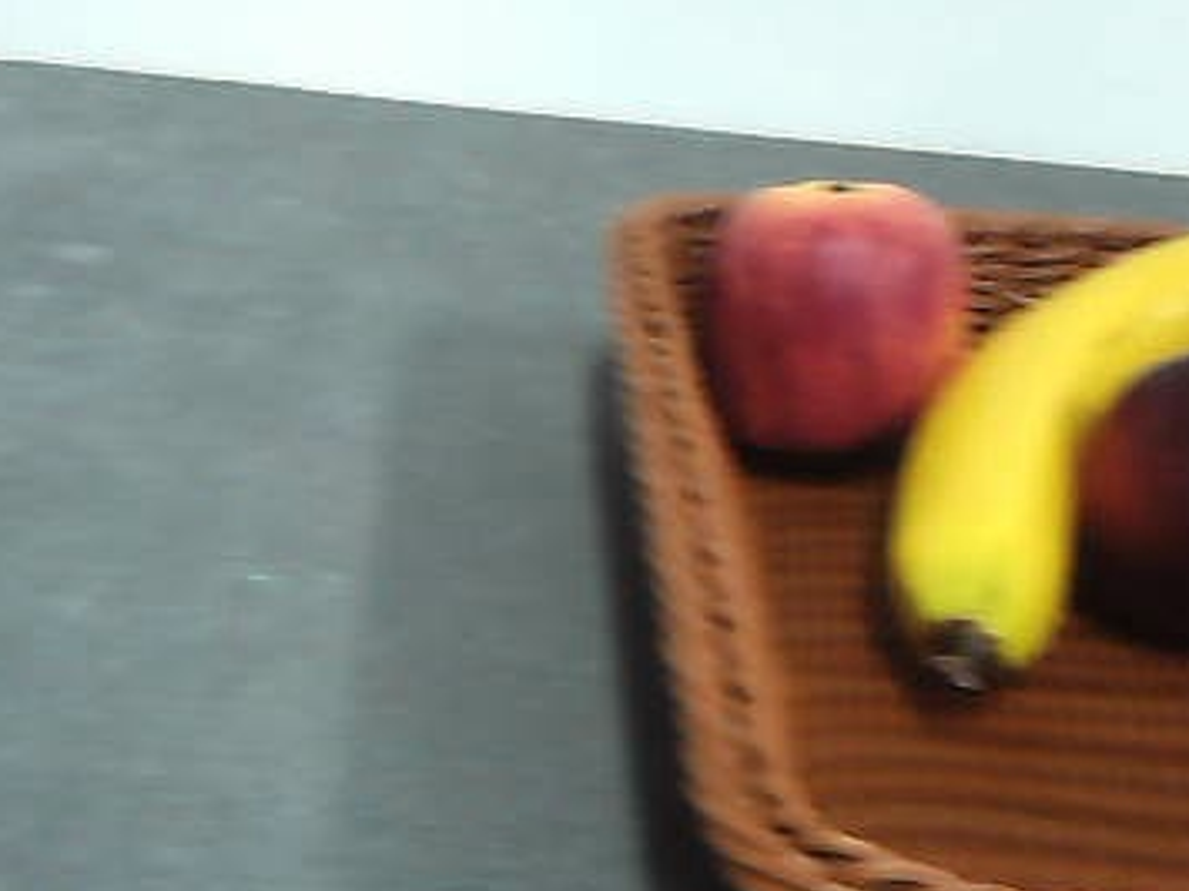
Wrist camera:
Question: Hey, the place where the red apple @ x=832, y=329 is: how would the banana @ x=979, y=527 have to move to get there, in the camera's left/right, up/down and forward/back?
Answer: 0.022 meters left, 0.050 meters up, 0.049 meters forward.

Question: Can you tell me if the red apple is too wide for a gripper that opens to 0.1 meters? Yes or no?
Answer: No.

